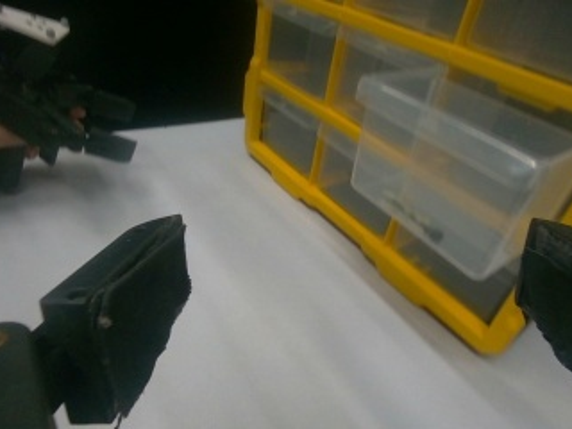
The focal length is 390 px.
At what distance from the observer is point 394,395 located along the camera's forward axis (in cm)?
27.9

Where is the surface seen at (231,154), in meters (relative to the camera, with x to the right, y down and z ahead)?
(-0.074, -0.082, 0.541)

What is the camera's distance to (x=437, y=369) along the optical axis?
11.84 inches

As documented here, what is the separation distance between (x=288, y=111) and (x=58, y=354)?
1.320ft

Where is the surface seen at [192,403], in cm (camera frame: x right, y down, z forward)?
(-6.1, 12.4, 26.0)

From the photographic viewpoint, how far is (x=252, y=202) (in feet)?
1.49

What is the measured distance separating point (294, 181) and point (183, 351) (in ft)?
0.78

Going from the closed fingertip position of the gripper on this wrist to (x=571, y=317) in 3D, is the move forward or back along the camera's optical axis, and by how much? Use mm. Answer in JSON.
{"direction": "back", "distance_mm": 40}

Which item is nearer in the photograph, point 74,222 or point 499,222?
point 499,222

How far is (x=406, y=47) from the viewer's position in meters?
0.30

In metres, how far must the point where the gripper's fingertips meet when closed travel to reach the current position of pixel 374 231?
0.29

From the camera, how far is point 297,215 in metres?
0.45

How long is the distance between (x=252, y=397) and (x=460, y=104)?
0.25m

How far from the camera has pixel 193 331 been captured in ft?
1.00

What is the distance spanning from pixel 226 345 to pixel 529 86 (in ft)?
0.90

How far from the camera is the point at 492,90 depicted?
0.26 meters

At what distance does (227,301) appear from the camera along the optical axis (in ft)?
1.09

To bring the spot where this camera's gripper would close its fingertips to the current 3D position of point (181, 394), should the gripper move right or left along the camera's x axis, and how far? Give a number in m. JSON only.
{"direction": "left", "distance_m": 0.086}

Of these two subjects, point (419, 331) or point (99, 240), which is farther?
point (99, 240)

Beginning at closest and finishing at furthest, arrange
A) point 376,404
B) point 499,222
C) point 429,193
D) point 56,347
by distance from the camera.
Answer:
1. point 56,347
2. point 499,222
3. point 429,193
4. point 376,404

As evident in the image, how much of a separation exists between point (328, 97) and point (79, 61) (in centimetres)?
34.0

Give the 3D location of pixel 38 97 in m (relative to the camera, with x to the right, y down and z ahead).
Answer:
(-0.215, -0.102, 0.352)

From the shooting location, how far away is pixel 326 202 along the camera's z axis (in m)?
0.43

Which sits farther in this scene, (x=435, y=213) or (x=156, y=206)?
(x=156, y=206)

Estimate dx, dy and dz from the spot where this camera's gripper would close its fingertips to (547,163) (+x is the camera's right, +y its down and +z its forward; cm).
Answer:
(10.1, -2.9, 5.4)

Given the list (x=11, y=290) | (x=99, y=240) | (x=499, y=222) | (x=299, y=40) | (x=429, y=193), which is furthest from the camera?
(x=299, y=40)

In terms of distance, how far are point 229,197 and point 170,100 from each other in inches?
8.99
